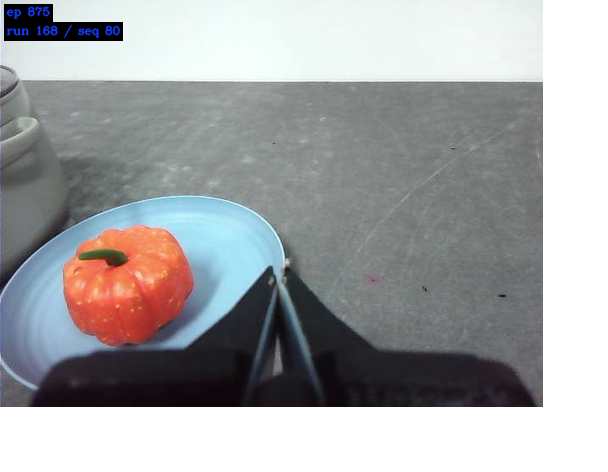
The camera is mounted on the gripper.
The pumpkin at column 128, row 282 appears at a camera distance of 23.0 centimeters.
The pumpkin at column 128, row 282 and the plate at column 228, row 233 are 12.2 centimeters apart.
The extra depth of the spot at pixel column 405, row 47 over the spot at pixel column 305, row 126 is 12.9 centimeters.
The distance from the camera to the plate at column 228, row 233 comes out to 34.2 centimeters.
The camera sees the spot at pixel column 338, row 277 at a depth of 29.8 centimeters.
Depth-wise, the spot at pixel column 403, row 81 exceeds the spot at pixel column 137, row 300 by 47.9 centimeters.
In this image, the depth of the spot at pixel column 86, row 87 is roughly 78.9 centimeters.
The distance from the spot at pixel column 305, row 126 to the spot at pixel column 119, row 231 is 34.6 centimeters.
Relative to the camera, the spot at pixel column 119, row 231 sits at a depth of 27.1 centimeters.
